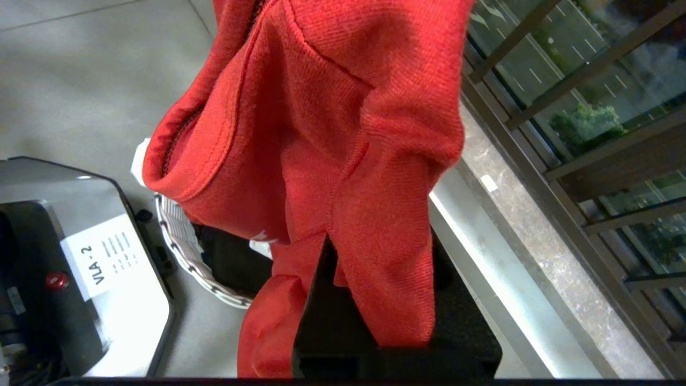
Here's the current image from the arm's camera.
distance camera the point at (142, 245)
approximately 54.7 centimetres
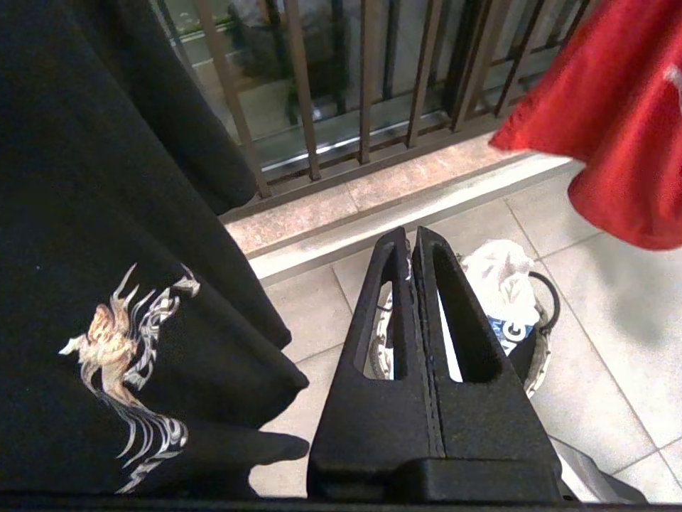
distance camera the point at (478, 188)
approximately 133.7 centimetres
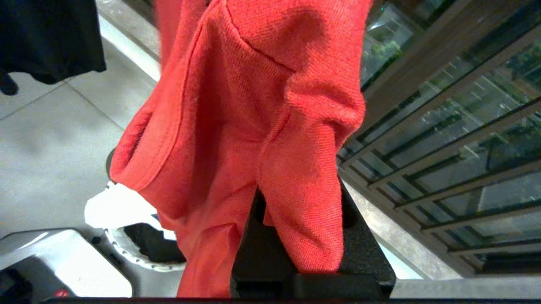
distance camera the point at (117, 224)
approximately 71.7 centimetres
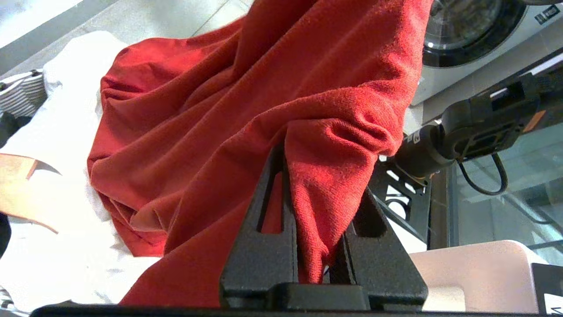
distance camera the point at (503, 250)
approximately 23.8 centimetres
